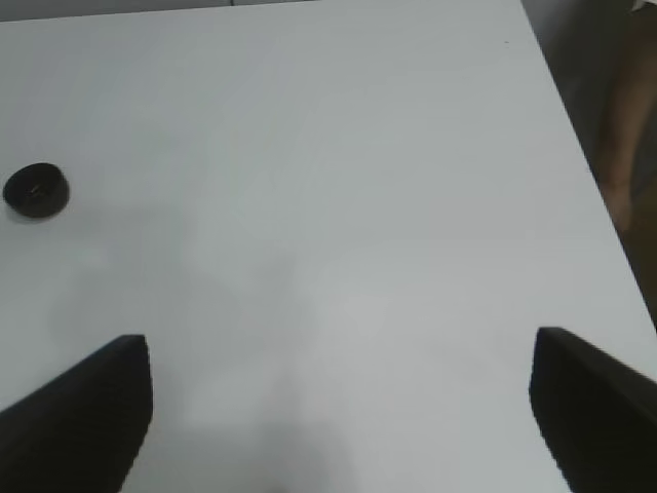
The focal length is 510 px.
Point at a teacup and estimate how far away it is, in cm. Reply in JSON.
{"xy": [36, 189], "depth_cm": 41.6}
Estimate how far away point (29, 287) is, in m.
0.391
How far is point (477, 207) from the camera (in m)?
0.432
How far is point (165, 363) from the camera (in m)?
0.359
